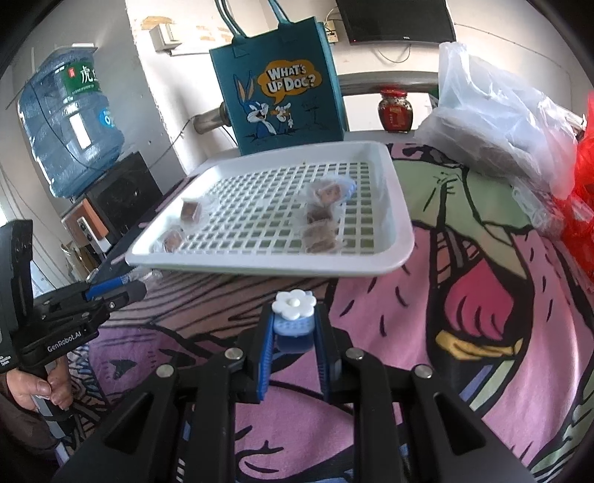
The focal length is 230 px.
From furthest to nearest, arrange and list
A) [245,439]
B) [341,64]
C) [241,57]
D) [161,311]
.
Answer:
[341,64] → [241,57] → [161,311] → [245,439]

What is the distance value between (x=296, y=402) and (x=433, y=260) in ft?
0.490

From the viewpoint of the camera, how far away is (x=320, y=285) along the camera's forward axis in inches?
7.07

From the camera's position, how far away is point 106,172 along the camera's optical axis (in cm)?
39.2

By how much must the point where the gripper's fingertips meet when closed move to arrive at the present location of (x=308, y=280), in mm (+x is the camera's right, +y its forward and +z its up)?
(11, 57, 12)

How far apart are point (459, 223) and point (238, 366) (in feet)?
0.746

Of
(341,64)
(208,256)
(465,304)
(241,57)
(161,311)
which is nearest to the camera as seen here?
(465,304)

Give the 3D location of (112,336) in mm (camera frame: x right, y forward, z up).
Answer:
(-207, 185, -97)

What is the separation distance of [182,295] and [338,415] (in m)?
0.182

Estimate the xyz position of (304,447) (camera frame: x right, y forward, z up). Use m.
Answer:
(0.006, 0.092, -0.110)

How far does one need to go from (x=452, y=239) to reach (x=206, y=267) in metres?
0.217

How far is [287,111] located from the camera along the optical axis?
1.422ft

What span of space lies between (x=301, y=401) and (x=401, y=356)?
6.7cm

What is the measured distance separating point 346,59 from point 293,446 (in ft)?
5.516

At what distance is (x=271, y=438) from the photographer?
100 millimetres

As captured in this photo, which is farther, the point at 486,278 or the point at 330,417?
the point at 486,278

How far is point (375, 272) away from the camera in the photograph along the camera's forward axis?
0.133m

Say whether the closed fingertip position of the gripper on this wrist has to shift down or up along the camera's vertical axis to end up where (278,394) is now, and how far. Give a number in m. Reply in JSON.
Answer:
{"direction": "down", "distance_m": 0.053}

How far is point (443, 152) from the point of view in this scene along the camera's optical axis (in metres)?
0.295

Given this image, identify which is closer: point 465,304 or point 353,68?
point 465,304

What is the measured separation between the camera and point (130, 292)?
0.160 m

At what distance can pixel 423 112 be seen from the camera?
0.408 meters

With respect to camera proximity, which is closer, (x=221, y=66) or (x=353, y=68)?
(x=221, y=66)

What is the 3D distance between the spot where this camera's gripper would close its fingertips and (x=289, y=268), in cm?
3.3

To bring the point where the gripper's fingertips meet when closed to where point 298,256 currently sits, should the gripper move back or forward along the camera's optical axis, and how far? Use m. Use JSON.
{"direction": "forward", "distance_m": 0.026}

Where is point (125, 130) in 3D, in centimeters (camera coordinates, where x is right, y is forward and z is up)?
(-49.8, 46.2, 35.6)

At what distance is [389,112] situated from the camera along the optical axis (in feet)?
1.314
